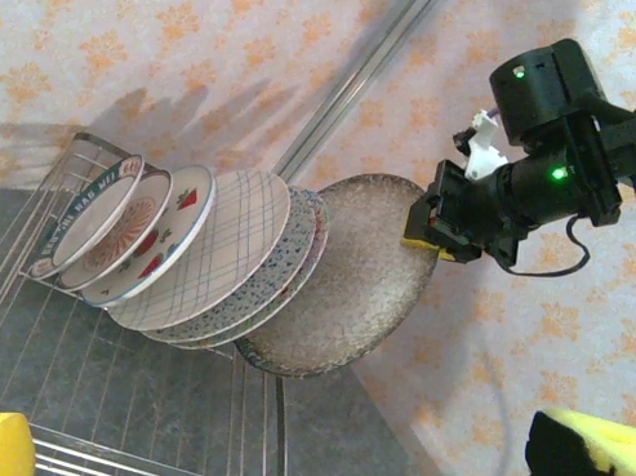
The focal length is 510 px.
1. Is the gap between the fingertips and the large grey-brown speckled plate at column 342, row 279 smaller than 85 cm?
Yes.
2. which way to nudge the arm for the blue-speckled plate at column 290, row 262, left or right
right
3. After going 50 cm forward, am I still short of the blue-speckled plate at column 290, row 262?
No.
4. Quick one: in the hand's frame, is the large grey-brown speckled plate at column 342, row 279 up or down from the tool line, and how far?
Down by 18.7 cm.
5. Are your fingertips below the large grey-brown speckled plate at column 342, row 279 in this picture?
Yes.
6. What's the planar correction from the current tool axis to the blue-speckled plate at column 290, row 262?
Right by 1.3 cm, down by 16.9 cm.
